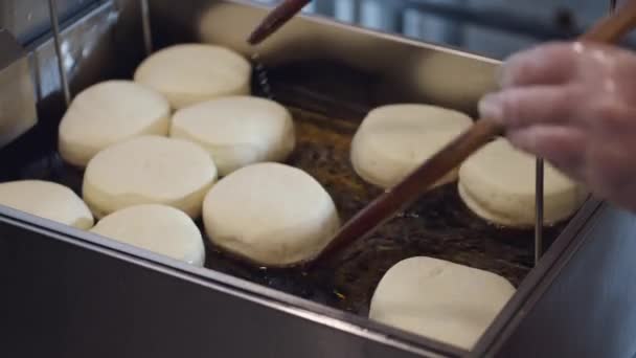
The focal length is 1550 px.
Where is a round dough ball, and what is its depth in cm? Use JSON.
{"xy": [439, 299], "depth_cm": 103.8}
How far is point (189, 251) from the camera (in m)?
1.116
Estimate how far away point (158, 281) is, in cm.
100.4
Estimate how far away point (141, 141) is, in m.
1.241
